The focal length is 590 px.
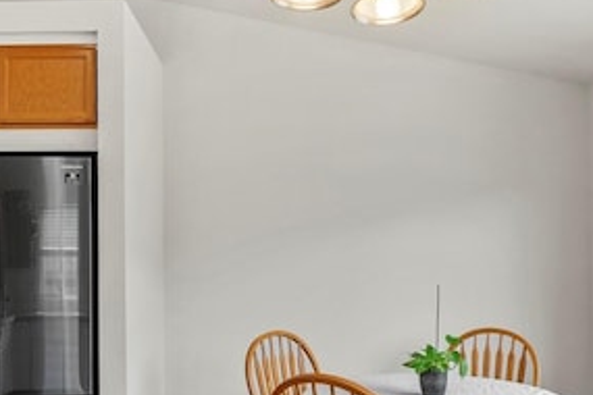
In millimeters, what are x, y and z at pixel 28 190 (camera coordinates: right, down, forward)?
(-1229, -27, 2692)

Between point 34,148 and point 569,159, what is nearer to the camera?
point 34,148

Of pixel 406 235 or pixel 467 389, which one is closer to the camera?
pixel 467 389

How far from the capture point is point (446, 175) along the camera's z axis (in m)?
3.79

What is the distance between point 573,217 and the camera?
378 cm

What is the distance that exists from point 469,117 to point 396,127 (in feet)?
1.51

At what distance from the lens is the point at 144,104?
10.7ft

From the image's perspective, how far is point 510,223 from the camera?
12.4 feet

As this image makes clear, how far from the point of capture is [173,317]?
3.65 m

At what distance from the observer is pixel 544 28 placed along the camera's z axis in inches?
126

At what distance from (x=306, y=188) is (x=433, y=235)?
85 centimetres

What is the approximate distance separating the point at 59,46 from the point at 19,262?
3.39ft

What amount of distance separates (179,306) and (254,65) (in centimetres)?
159

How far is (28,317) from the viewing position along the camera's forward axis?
2650 millimetres

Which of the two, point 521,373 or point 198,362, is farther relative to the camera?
point 198,362

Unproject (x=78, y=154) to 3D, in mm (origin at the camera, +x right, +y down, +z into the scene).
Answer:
(-1019, -191, 2761)

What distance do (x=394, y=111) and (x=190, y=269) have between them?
1.62 metres

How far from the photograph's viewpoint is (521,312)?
146 inches

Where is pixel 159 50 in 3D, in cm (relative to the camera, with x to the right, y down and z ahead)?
(-87, -91, 382)

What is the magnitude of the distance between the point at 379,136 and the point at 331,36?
697mm

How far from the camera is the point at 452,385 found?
8.78 feet
